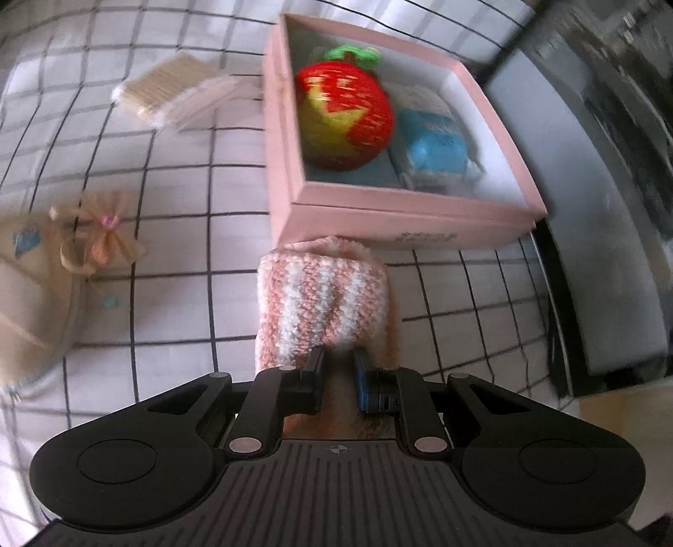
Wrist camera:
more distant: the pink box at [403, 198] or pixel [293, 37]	pixel [293, 37]
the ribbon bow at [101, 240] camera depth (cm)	14.1
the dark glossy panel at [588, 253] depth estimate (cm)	20.4
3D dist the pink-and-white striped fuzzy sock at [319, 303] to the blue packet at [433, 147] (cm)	15.2
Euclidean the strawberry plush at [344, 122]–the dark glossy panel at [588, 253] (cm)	22.3
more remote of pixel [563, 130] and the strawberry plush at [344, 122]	pixel [563, 130]
